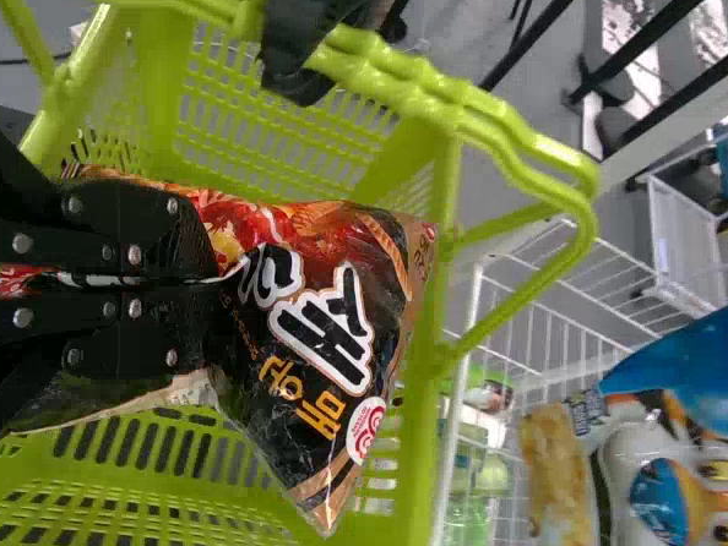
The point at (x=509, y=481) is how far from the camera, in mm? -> 645 millimeters
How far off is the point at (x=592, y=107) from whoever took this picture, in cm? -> 203.1 centimeters
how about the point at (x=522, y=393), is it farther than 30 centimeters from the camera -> Yes
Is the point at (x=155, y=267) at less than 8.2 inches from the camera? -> Yes
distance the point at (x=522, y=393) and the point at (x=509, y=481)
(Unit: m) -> 0.127 meters
